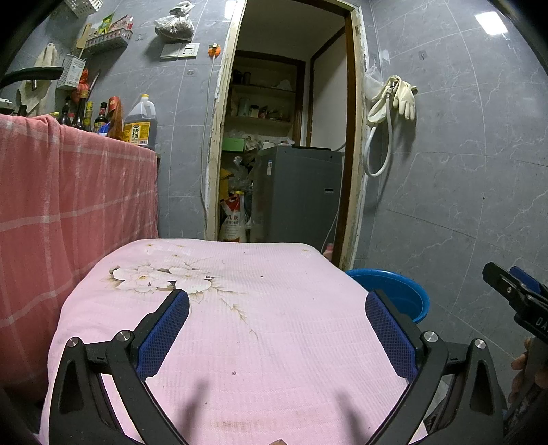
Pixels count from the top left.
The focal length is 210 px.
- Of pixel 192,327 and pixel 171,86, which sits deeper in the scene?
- Pixel 171,86
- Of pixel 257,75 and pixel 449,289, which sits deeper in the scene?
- Pixel 257,75
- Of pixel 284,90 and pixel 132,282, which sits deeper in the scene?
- Pixel 284,90
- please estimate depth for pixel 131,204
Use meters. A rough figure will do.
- 0.48 m
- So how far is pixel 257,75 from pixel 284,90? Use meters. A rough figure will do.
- 0.35 m
